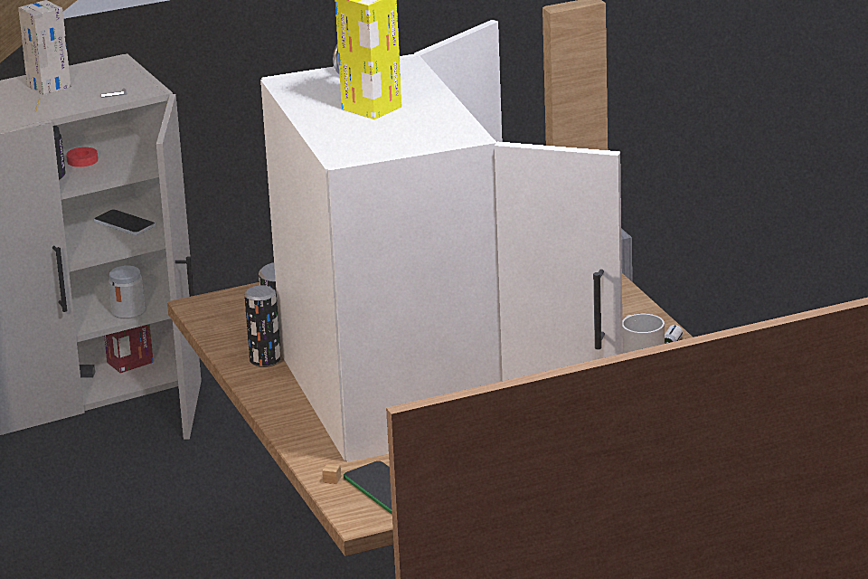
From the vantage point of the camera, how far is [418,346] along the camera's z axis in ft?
14.47

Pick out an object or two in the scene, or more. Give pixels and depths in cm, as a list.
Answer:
- can [262, 326]: 472.2 cm
- block [331, 473]: 438.9 cm

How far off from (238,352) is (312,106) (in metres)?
0.55

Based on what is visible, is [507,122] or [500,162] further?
[507,122]

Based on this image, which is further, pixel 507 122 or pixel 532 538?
pixel 507 122

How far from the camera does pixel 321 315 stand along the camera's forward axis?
14.574 feet

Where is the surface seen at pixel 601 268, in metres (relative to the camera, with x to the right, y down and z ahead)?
(0.261, -0.033, 4.336)

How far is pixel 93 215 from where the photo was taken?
21.604 ft

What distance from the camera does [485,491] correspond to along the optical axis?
3.97 m

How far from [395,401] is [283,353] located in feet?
1.31

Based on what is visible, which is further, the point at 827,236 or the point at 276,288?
the point at 827,236

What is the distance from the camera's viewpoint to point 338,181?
13.934 ft

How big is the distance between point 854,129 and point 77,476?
2.67m

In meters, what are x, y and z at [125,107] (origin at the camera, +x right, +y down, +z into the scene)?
(-0.692, -0.408, 6.254)

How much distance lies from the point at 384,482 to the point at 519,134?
3589 millimetres

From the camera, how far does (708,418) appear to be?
13.342 feet

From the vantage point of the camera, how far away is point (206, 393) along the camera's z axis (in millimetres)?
6559

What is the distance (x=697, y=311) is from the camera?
6.84 m
